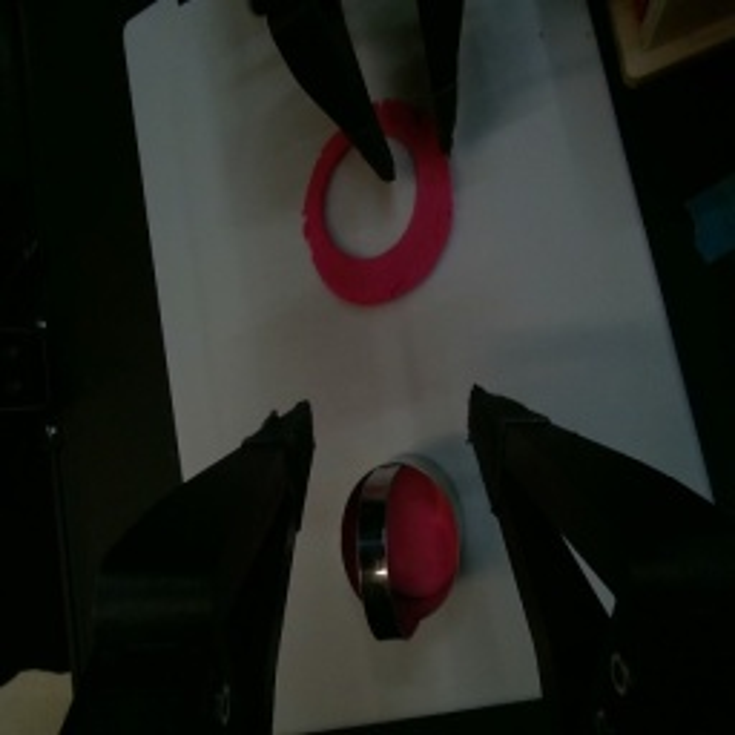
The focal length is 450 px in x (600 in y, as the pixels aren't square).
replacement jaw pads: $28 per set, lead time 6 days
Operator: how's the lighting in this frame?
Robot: It's quite dim, with the dark areas around the board nearly black.
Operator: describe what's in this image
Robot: Open black gripper jaws sit around a metal ring with pink dough-like material inside, while a second pair of dark fingers reaches onto a flat pink ring on the same white board.
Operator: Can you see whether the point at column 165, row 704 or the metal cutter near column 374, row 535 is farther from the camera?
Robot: The metal cutter near column 374, row 535.
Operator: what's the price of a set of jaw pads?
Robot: A set of replacement jaw pads costs $28.
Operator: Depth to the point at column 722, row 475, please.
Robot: 17.9 cm.
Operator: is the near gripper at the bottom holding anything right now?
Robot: No, its jaws are open on either side of a metal ring with pink material in it, without gripping it.
